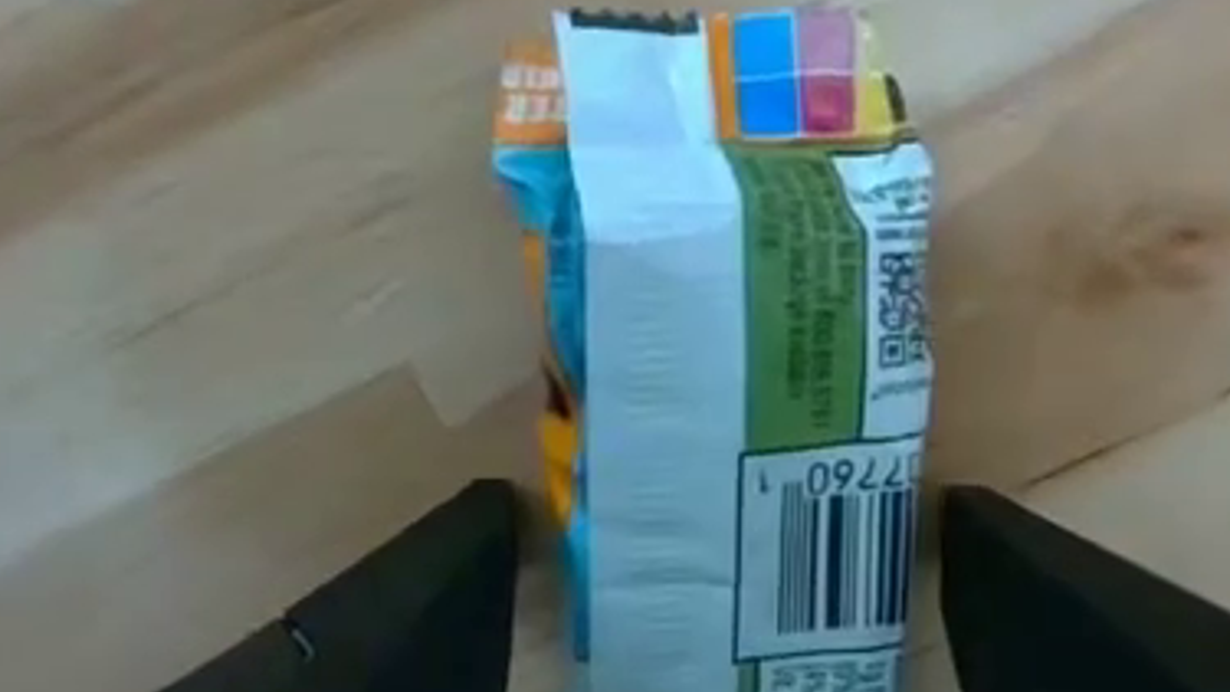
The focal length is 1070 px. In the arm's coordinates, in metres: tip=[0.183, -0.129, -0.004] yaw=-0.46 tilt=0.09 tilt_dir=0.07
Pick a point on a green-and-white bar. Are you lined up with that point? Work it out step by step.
Green-and-white bar: at (739, 405)
Spot straight below the gripper: (730, 530)
Error right in the picture ≈ -0.002 m
Error up in the picture ≈ 0.020 m
Picture right, in the arm's axes = (cos(yaw), sin(yaw)) = (cos(-0.46), sin(-0.46)) = (0.896, -0.444)
Picture up, in the arm's axes = (-sin(yaw), cos(yaw)) = (0.444, 0.896)
Move = error right × picture right + error up × picture up = -0.002 × (0.896, -0.444) + 0.020 × (0.444, 0.896) = (0.007, 0.019) m
Target = tip + move = (0.183, -0.129) + (0.007, 0.019) = (0.190, -0.110) m
Distance to move = √(0.007² + 0.019²) = 0.02025 m
Lined up (within 0.02 m)? 0.02025 ≥ 0.02, so no
